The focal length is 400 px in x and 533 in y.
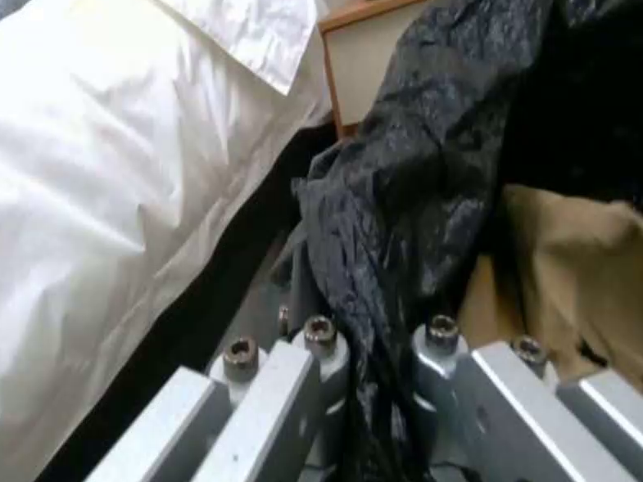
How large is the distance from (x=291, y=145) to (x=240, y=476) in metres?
0.73

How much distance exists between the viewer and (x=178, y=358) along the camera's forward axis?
47.8 centimetres

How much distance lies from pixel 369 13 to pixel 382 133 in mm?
683

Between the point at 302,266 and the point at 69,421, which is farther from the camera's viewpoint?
the point at 69,421

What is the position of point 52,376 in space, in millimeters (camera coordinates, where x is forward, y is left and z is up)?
(284, 194, -73)

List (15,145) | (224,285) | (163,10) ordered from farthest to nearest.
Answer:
(224,285) > (163,10) > (15,145)

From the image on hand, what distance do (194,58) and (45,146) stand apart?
0.729ft

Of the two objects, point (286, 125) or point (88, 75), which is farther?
point (286, 125)

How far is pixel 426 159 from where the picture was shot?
11.1 cm

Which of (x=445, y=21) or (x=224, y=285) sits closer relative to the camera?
(x=445, y=21)

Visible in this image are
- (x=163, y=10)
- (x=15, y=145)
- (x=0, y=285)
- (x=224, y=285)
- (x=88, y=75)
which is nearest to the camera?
(x=0, y=285)

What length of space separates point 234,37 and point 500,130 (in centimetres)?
46.5

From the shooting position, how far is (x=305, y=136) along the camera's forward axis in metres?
0.84

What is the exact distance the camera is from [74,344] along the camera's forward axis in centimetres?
30.2

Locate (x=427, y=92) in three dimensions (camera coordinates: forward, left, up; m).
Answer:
(0.121, -0.032, 0.034)

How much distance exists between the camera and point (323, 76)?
2.527 feet

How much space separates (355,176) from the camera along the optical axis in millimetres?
112

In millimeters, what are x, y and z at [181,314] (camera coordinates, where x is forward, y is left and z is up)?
(479, 169, -66)

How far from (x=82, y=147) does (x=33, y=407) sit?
0.16 meters

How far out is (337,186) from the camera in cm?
11.4

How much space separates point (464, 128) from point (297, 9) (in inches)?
18.50

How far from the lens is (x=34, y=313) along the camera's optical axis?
0.27 meters

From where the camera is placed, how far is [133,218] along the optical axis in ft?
1.21
